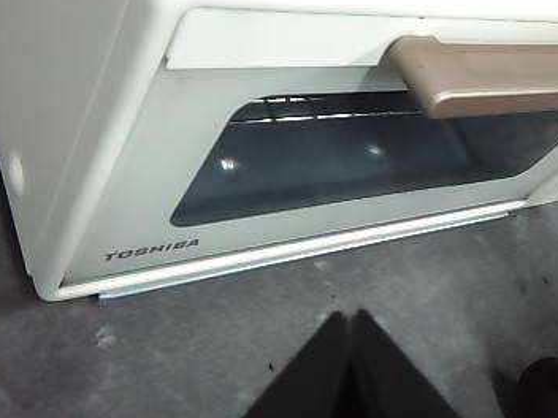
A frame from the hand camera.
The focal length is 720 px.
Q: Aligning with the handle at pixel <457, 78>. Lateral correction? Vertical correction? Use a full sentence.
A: The gripper is lined up with the handle at pixel <457, 78> once it moves 3.3 centimeters to the right and 1.5 centimeters up.
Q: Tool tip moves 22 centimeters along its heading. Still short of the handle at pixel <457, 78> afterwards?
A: No
